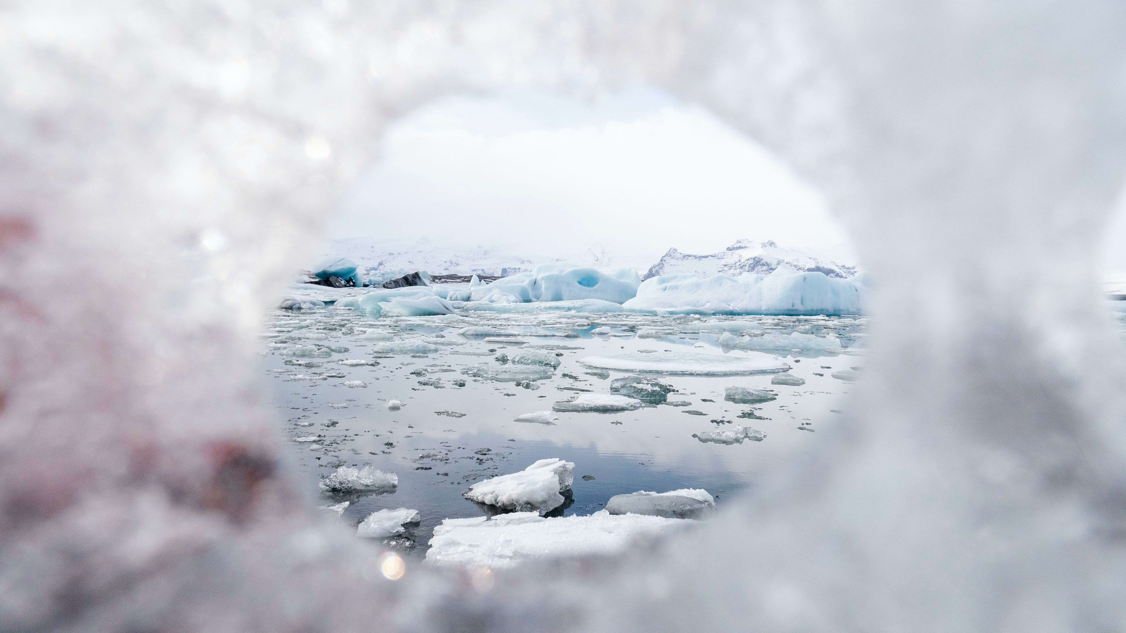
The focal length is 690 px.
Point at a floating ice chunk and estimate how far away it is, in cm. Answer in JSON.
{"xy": [541, 537], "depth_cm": 494.4}
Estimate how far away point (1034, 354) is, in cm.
346.0
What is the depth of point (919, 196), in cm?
355.6
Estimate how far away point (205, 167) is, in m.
3.71
